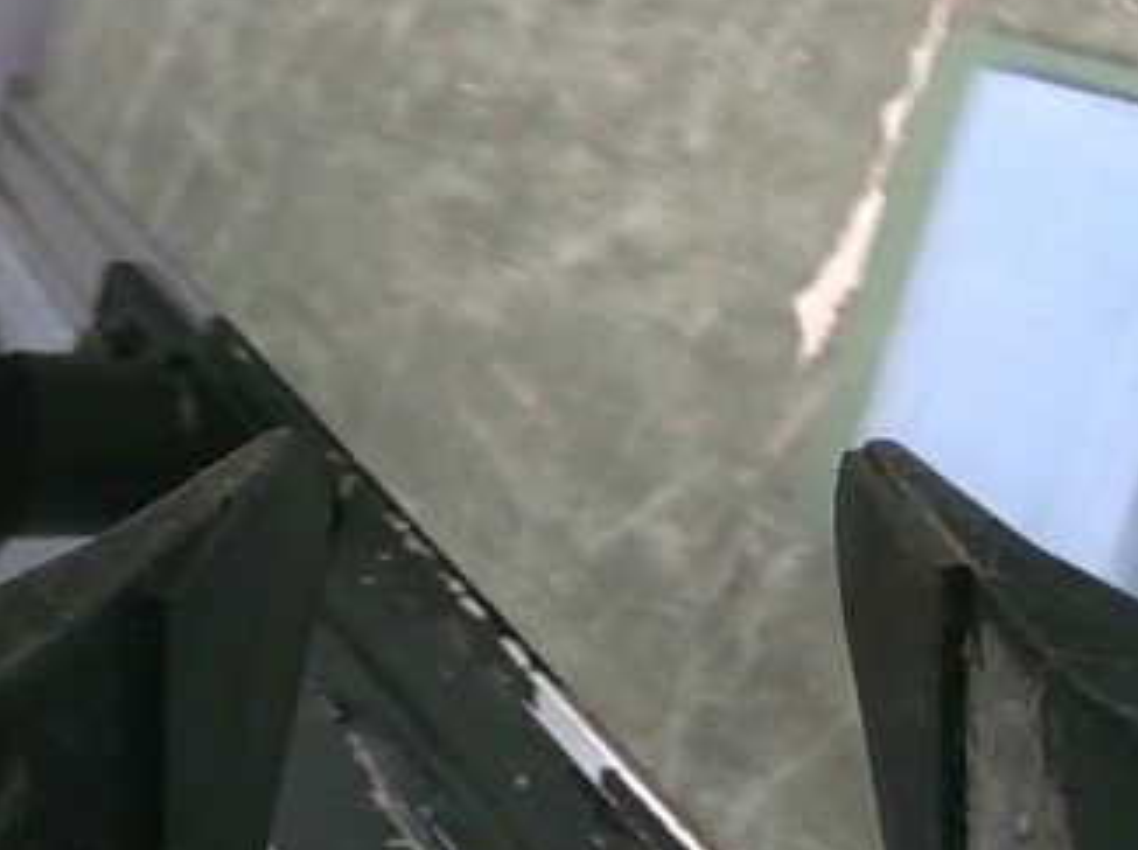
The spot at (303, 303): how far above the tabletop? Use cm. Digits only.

0

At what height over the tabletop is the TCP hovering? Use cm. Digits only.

12

